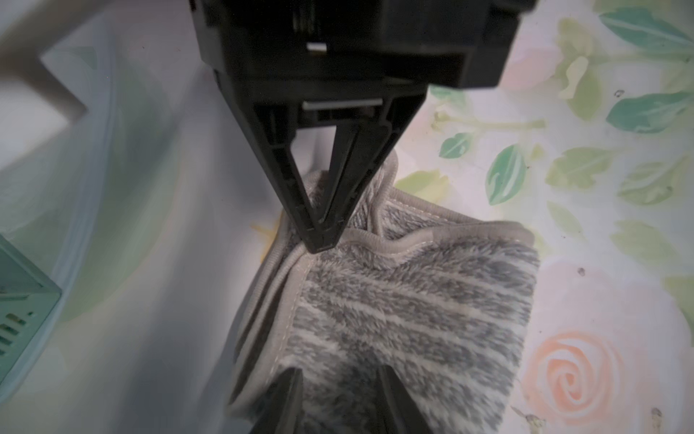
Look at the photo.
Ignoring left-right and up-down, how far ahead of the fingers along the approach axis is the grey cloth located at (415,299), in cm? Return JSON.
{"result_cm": 2.0}
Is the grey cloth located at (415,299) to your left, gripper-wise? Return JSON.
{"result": false}
